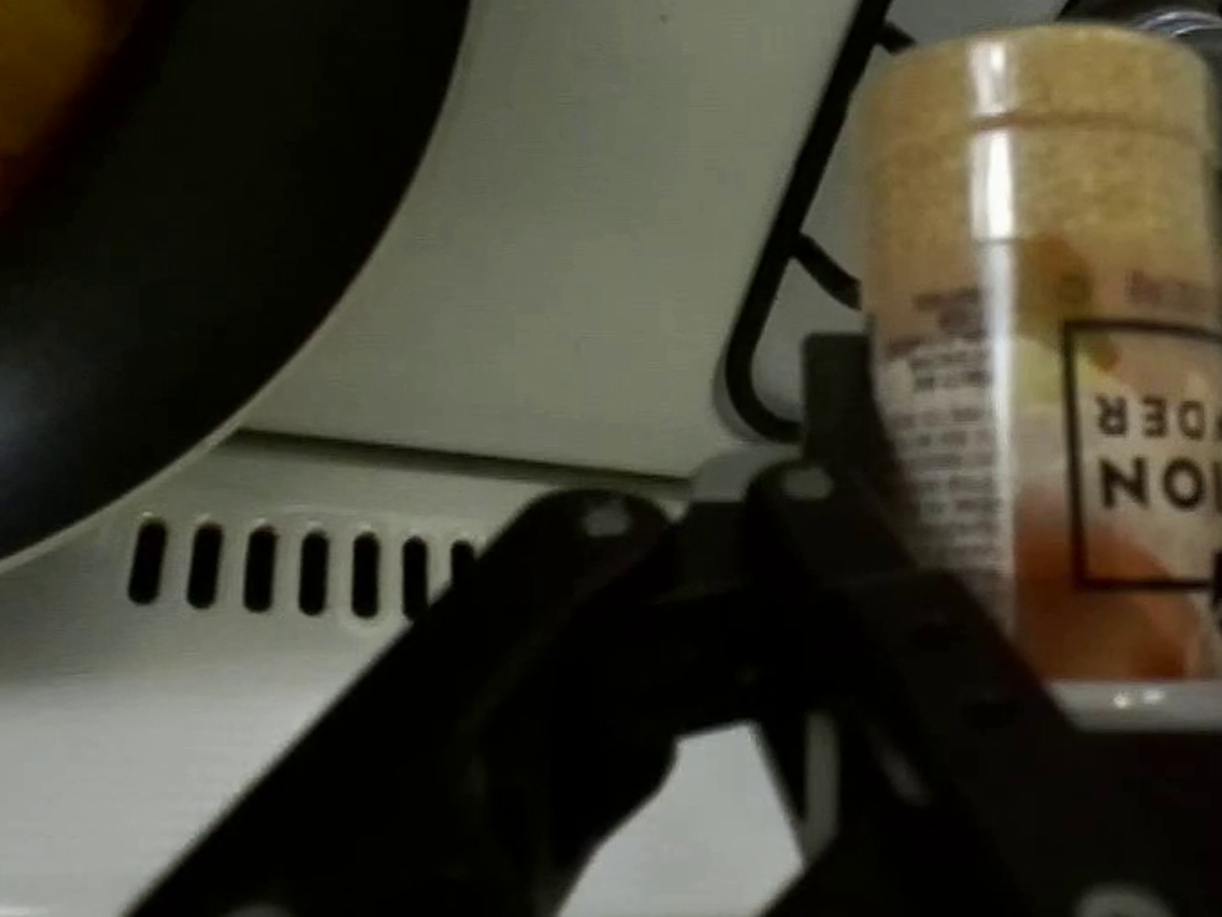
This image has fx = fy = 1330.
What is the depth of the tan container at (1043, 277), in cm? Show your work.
True size ≈ 6.9 cm
Edges: (1027, 29), (1071, 679)
Size in pixels = √((1071 - 1027)² + (679 - 29)²) = 651 px
Depth = focal length · true size / size in pixels = 1330 · 6.9 / 651 = 14.1 cm
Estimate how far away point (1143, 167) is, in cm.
14.6
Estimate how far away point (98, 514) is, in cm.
22.8
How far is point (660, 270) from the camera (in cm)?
32.5
